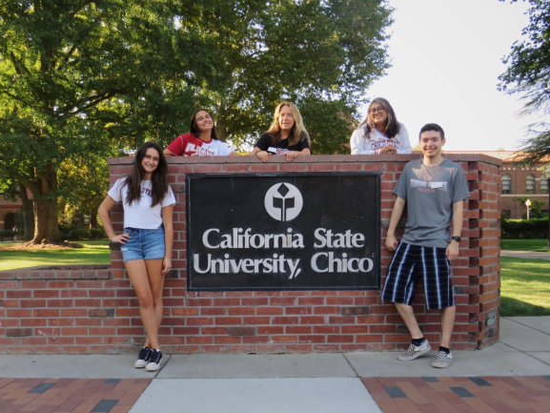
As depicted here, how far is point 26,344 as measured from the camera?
411cm

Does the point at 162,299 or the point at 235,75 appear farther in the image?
the point at 235,75

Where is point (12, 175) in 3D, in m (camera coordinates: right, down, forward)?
(-11.80, -1.42, 20.27)

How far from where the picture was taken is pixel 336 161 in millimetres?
4068

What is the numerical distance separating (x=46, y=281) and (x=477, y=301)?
3991 millimetres

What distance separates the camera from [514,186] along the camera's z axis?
5649cm

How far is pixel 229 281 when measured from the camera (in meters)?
4.09

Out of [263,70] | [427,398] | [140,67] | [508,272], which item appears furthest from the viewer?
[263,70]

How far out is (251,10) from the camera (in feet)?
65.6

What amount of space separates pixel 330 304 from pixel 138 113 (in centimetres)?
1541

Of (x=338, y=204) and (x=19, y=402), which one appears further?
(x=338, y=204)

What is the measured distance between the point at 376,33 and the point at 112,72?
496 inches

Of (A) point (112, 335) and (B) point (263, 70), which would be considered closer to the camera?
(A) point (112, 335)

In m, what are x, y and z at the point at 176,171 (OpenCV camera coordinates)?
(-0.90, -0.32, 4.08)

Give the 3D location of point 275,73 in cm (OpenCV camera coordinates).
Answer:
(5, -608, 2030)

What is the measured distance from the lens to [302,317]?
160 inches

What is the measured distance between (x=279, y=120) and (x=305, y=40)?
55.9ft

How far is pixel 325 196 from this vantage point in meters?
4.11

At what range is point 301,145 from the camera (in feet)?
14.4

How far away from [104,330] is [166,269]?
0.95 m

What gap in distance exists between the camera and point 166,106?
55.5ft

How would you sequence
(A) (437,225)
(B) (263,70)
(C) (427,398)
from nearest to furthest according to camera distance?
1. (C) (427,398)
2. (A) (437,225)
3. (B) (263,70)

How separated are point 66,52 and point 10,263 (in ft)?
35.3
